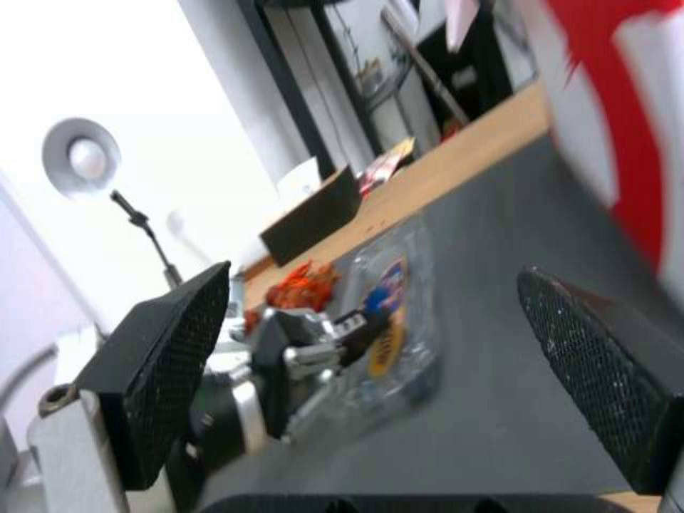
distance camera the surface at (439, 169)
I need it in cm. Roughly is fine.
Answer: 65 centimeters
hey which is further back, the surface at (288, 466) or the surface at (144, 458)
Answer: the surface at (288, 466)
Could you estimate how far the surface at (100, 312) is from the camera (cm)? Roughly is fine.
Answer: 129 centimeters
What's farther from the viewpoint: the surface at (163, 157) or the surface at (347, 132)?
Answer: the surface at (347, 132)
